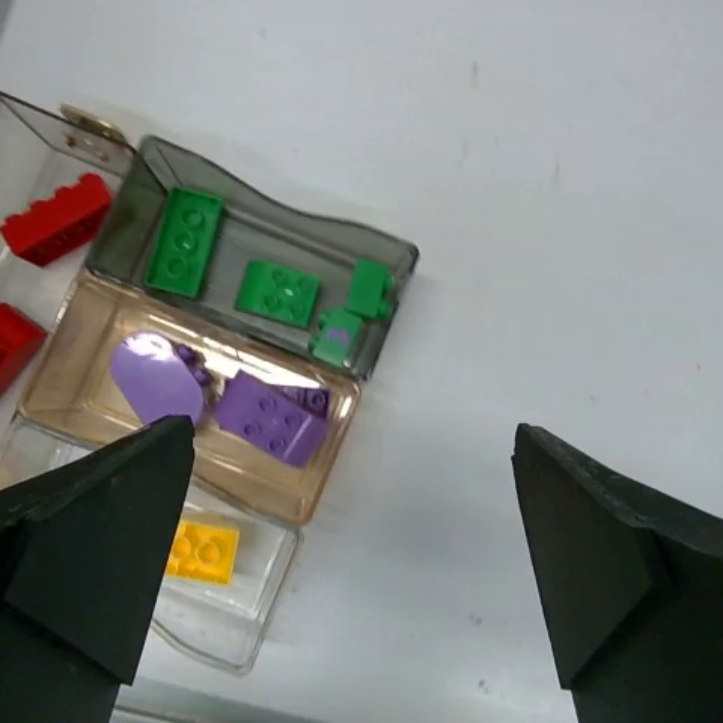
**Question:** Sweeping your eyes left to right across the picture, which one do you see second, the green brick at pixel x=184, y=247 or the red lego at pixel x=0, y=339?
**Answer:** the green brick

**Question:** If you subtract the horizontal image position of the green brick at pixel x=184, y=247 from that of the red lego at pixel x=0, y=339, measured from the left edge, is the result positive?
**Answer:** no

